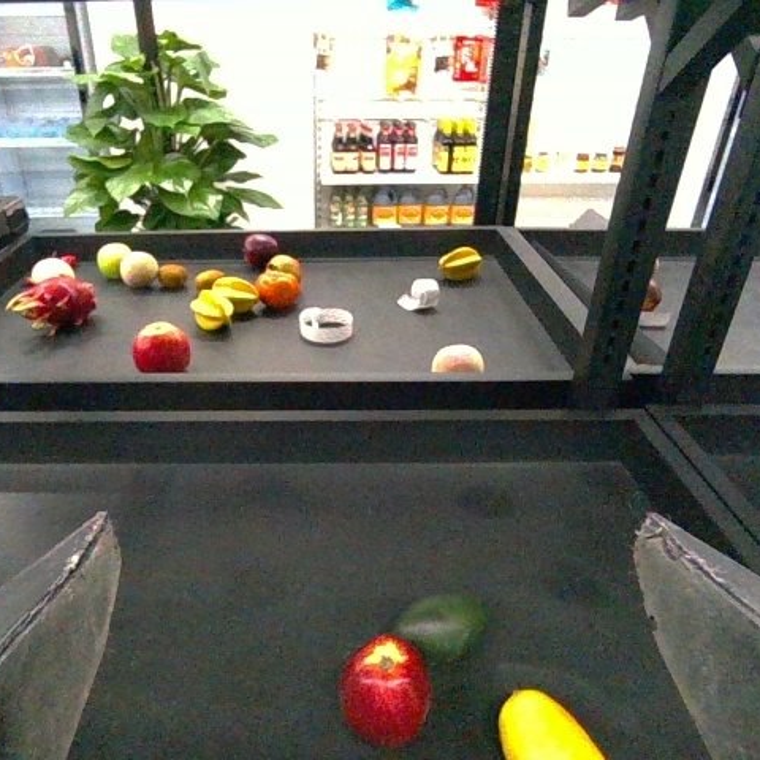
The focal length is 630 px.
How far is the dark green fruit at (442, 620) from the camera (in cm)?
55.9
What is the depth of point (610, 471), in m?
0.828
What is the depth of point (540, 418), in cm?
82.6
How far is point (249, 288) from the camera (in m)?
1.271
